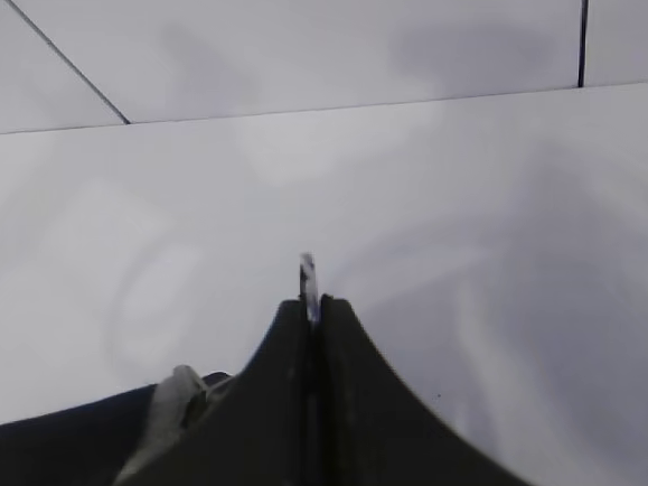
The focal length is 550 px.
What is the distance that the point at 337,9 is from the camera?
0.37 m

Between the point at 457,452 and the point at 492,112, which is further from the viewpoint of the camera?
the point at 492,112

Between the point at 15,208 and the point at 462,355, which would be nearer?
the point at 462,355

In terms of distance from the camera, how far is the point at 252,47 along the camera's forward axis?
413 millimetres

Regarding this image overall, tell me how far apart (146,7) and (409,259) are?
26.3 cm

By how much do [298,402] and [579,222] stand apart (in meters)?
0.29

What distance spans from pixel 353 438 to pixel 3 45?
20.43 inches

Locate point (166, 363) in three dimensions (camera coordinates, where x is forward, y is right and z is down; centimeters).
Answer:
(38.3, -10.9, 8.3)

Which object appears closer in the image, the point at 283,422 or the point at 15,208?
the point at 283,422

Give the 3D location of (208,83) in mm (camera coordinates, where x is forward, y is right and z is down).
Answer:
(460, -98, -135)

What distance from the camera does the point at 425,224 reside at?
1.190ft

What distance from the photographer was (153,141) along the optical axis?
1.654 feet

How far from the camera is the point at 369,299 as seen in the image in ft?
1.15

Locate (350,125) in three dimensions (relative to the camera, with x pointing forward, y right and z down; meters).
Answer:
(0.430, 0.021, -0.092)

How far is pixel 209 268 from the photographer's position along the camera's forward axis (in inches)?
16.13

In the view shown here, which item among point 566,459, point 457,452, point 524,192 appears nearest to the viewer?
point 457,452

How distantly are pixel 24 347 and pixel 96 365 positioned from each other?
78 millimetres

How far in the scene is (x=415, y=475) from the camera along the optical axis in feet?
0.20

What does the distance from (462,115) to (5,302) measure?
403 millimetres

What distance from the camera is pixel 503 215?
13.65 inches

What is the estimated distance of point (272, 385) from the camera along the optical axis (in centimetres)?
8.4

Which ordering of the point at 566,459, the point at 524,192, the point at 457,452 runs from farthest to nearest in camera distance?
the point at 524,192 > the point at 566,459 > the point at 457,452

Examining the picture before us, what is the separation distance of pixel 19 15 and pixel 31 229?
18.6 centimetres
